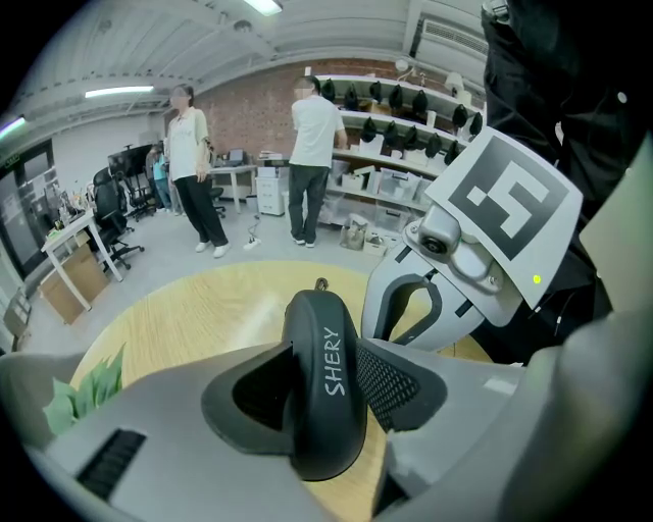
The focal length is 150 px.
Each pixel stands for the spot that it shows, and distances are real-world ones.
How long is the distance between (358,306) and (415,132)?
6.455 ft

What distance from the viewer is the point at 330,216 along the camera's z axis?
1.862 meters

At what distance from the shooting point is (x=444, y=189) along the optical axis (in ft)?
0.242

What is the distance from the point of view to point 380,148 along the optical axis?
1401 millimetres

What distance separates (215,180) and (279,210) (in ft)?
7.031

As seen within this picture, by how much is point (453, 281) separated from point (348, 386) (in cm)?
9.8

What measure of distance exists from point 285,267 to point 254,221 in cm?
227.6

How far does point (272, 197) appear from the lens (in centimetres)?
225.1

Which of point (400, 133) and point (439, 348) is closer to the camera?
point (439, 348)

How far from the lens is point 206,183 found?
3.765 ft

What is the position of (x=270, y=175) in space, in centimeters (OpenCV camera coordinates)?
(-83.3, -135.9, 211.3)

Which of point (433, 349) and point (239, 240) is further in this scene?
point (239, 240)

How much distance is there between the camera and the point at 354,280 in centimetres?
24.2

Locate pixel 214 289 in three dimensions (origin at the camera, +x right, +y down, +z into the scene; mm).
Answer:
(-170, 39, 207)

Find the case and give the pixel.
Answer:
(320, 327)

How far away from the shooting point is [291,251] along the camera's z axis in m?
1.629

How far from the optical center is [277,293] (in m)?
0.214

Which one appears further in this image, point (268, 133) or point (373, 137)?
point (268, 133)
